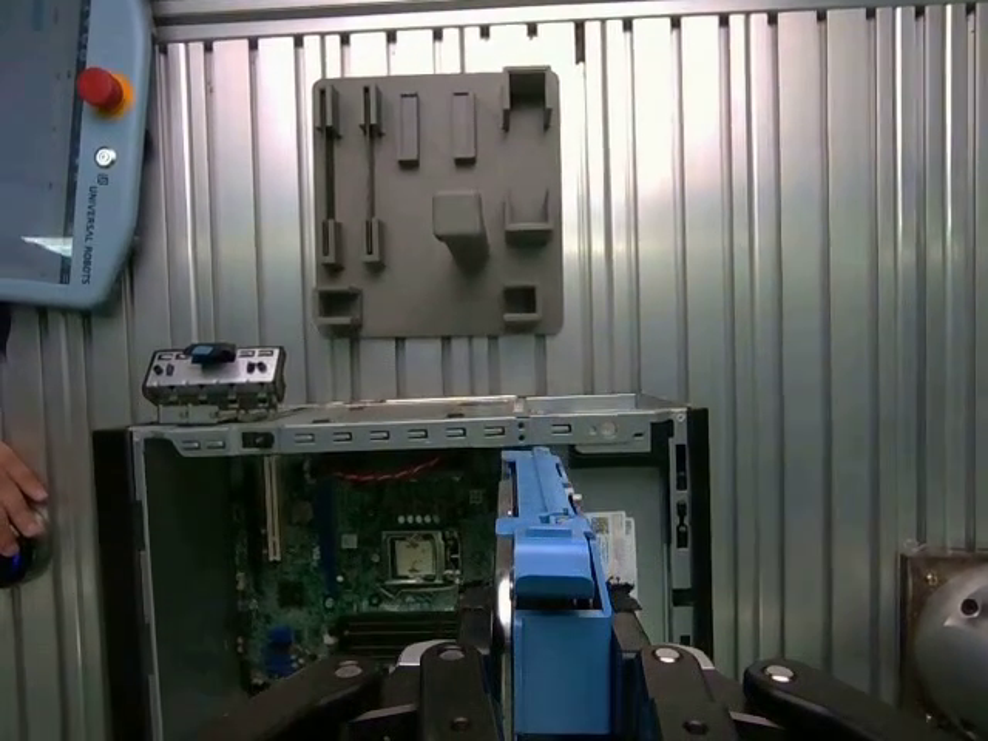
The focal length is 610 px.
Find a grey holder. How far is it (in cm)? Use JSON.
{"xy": [440, 215], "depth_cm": 37.2}
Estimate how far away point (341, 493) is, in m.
0.508
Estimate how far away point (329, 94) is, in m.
0.489
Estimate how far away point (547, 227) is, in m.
0.471
